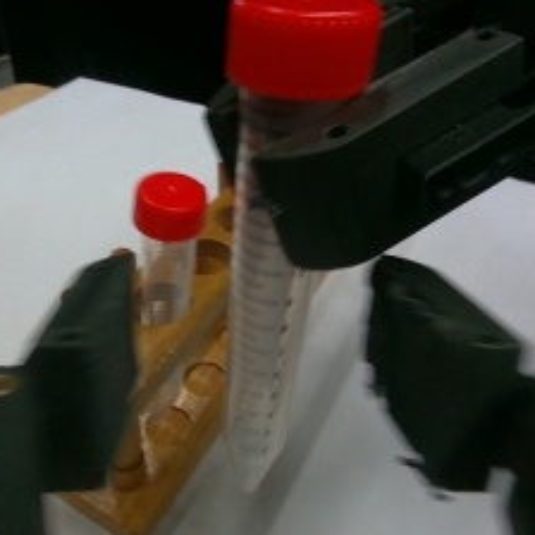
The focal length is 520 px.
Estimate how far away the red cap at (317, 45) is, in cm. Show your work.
Real span: about 2.1 cm
Edges: (228, 45), (376, 45)
Span in pixels = 376 - 228 = 148 px
Distance from the camera = focal length * real span / span in pixels = 520 * 2.1 / 148 = 7.4 cm
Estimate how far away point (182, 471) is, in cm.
21.0
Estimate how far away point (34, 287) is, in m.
0.315
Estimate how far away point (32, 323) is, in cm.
29.1
